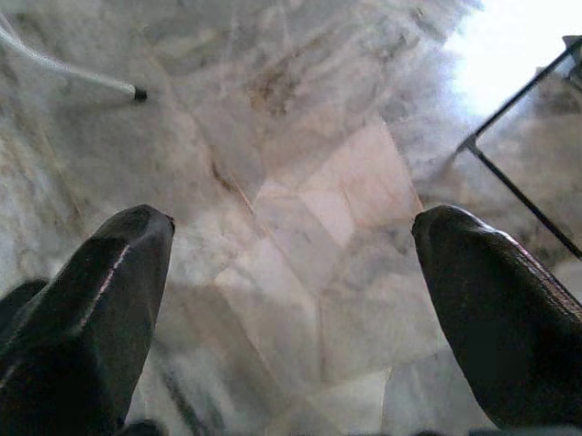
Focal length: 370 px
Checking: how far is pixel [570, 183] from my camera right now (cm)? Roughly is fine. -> Approximately 113 centimetres.
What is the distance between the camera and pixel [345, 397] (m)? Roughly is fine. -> Estimated at 0.70 metres.
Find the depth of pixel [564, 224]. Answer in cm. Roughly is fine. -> 104 centimetres or so.
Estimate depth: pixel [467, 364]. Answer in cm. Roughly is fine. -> Its depth is about 8 centimetres.
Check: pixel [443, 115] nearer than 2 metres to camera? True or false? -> True.
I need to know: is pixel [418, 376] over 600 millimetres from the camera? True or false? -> True.
